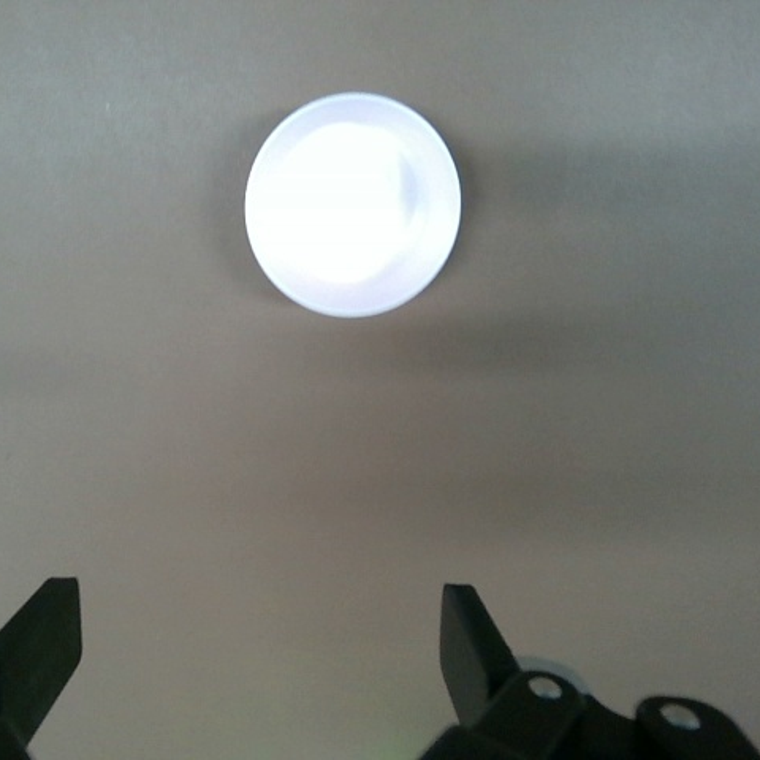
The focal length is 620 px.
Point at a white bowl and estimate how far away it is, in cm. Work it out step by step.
Position in the image: (353, 189)
Opposite edges: (353, 94), (353, 315)
Apparent size = 315 − 94 = 221 px
Physical size ≈ 12.3 cm
Distance = focal length × physical size ÷ apparent size = 620 × 12.3 ÷ 221 = 34.5 cm
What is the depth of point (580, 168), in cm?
36.9
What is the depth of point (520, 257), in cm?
38.9
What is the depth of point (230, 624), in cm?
50.0
